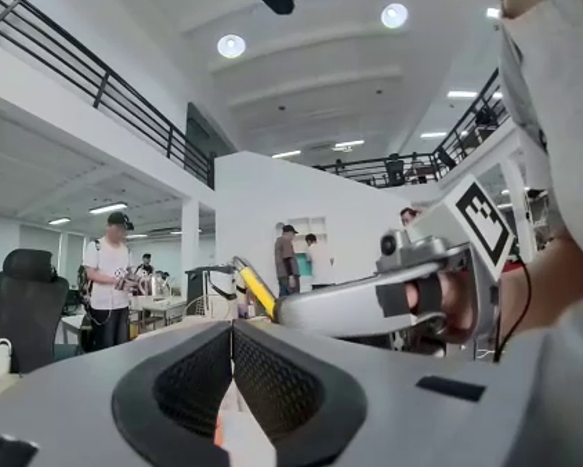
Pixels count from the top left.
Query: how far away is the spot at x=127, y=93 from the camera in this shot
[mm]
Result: 2117 mm.
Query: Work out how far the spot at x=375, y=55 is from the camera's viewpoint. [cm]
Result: 435.9 cm.
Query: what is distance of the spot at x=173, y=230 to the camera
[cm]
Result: 555.8 cm.
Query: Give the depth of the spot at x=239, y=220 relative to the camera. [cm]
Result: 425.0 cm.
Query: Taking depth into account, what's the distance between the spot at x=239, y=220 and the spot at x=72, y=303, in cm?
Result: 479.4 cm.
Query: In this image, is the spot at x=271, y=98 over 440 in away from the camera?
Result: No.
